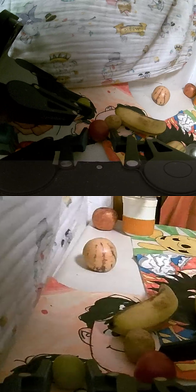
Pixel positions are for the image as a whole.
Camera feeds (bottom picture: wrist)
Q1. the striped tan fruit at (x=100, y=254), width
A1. Edge to edge, the striped tan fruit at (x=100, y=254) spans 5.1 centimetres.

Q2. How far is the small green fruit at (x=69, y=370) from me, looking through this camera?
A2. The scene depth at the small green fruit at (x=69, y=370) is 14.8 centimetres.

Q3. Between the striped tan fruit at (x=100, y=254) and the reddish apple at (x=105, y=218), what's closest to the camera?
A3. In this photo, of the striped tan fruit at (x=100, y=254) and the reddish apple at (x=105, y=218), the one closer to the camera is the striped tan fruit.

